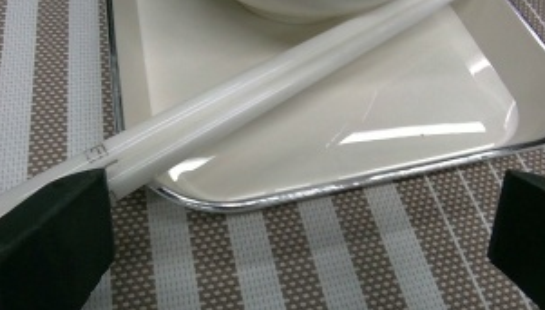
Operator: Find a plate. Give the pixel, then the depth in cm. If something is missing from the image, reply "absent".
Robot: (390, 131), 13.9cm
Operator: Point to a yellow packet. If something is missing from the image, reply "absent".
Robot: absent
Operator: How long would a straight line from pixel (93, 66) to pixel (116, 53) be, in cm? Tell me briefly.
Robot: The real-world distance between pixel (93, 66) and pixel (116, 53) is approximately 2.6cm.
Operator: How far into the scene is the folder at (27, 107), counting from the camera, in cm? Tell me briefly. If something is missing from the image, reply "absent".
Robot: absent
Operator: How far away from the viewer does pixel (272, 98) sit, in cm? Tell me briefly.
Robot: In this image, the depth of pixel (272, 98) is roughly 12.3cm.
